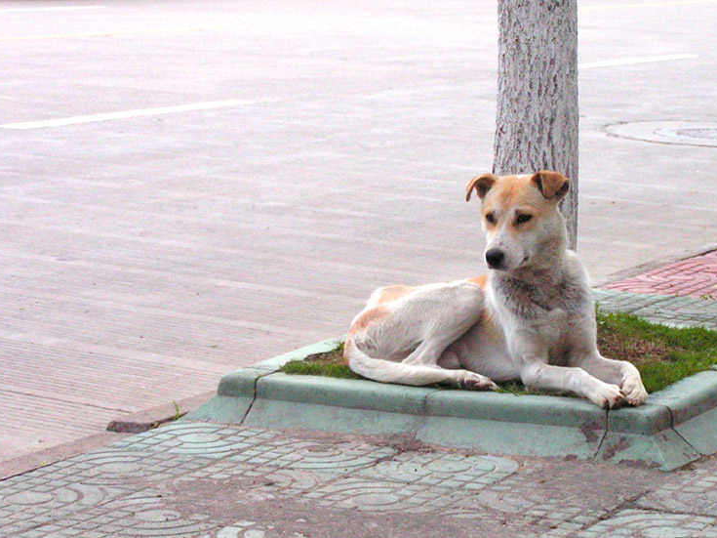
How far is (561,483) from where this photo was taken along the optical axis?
5.63 m

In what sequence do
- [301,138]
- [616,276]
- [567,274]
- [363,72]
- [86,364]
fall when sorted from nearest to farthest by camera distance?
1. [567,274]
2. [86,364]
3. [616,276]
4. [301,138]
5. [363,72]

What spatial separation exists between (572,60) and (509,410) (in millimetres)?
2450

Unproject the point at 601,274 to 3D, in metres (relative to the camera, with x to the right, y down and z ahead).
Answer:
(1.71, 0.04, 9.97)

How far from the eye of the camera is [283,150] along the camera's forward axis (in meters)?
15.5

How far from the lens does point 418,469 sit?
231 inches

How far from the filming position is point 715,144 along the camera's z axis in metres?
16.5

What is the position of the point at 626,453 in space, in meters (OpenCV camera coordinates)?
(1.11, 0.76, 5.87)

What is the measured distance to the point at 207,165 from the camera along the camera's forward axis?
14.5 metres

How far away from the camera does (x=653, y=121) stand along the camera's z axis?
18389 mm

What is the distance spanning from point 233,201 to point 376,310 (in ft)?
19.5

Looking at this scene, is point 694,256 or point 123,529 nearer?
point 123,529

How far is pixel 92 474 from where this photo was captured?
5848mm

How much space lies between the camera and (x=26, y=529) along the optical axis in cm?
522

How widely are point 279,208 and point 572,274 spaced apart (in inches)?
247

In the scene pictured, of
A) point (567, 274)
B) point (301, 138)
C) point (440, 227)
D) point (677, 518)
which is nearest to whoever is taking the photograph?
point (677, 518)

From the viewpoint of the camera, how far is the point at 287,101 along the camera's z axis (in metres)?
19.6

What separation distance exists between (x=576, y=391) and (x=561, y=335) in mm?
333

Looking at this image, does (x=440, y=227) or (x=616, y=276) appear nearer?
(x=616, y=276)

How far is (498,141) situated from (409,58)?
18252 mm

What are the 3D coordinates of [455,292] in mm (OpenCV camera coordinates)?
(458, 111, 6716)

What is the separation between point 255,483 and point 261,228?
234 inches

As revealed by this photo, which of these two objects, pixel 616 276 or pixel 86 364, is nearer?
pixel 86 364
